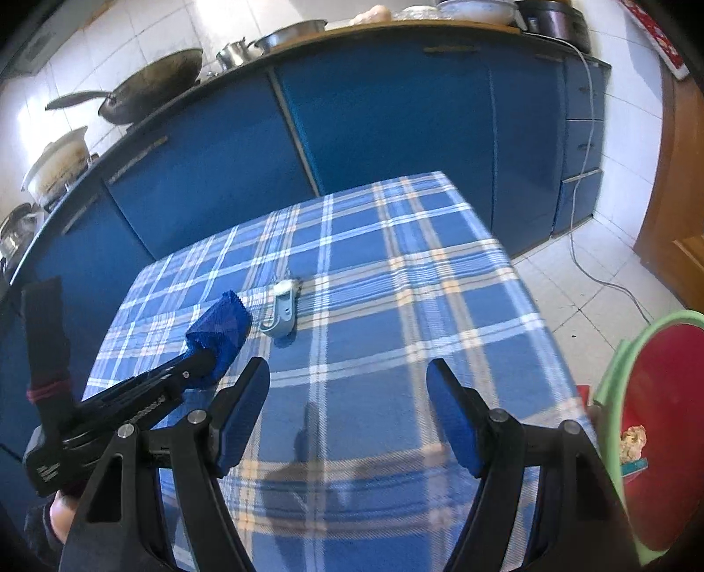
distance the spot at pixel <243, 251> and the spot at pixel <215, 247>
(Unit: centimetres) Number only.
7.4
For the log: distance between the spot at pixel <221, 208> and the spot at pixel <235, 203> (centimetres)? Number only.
2.8
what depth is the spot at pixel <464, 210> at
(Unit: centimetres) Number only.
25.7
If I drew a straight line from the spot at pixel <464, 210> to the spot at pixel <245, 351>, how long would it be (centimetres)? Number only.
25.4
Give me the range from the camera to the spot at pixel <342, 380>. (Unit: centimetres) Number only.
17.2
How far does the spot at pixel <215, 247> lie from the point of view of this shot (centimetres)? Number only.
36.4
